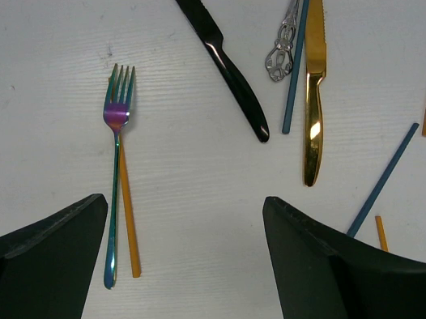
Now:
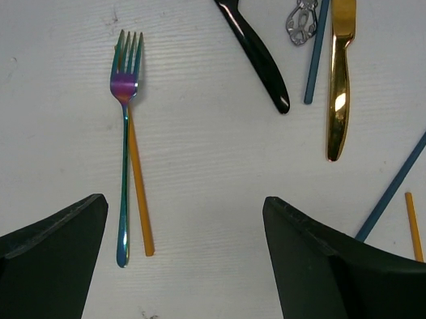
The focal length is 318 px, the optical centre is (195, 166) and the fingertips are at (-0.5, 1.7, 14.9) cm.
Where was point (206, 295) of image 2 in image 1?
[192, 315]
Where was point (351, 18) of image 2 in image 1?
[322, 58]
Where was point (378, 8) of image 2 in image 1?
[345, 51]
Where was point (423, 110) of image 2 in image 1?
[388, 141]
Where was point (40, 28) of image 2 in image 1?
[38, 60]
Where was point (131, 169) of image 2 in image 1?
[121, 193]
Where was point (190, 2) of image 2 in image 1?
[179, 41]
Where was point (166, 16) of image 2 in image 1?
[157, 52]
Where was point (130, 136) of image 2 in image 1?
[121, 161]
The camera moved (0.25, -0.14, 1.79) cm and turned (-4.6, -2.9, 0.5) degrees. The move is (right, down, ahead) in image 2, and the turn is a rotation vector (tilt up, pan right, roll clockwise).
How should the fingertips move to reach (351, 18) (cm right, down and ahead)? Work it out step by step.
Same point in image 1: (322, 58)
Lens distortion: small
Corrected for the turn = (322, 58) rotated by (4.6, 2.9, -0.5) degrees = (344, 25)
Parallax in x = 344 - 351 = -7 px, too small to triangulate
Depth: about 25.4 cm
Right of the camera: about 12.6 cm
Down from the camera: about -12.0 cm
Offset = (right, down, depth) - fingertips = (12.6, -12.0, 25.4) - (-0.5, 1.7, 14.9) = (13.1, -13.7, 10.5) cm
Between the fingers? no
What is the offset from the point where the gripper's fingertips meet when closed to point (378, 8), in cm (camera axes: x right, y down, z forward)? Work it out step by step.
Same point in image 1: (345, 51)
Lens distortion: small
Corrected for the turn = (345, 51) rotated by (4.6, 2.9, -0.5) degrees = (370, 16)
Parallax in x = 370 - 378 = -8 px, too small to triangulate
Depth: about 25.5 cm
Right of the camera: about 14.9 cm
Down from the camera: about -12.9 cm
Offset = (right, down, depth) - fingertips = (14.9, -12.9, 25.5) - (-0.5, 1.7, 14.9) = (15.4, -14.6, 10.6) cm
Between the fingers? no
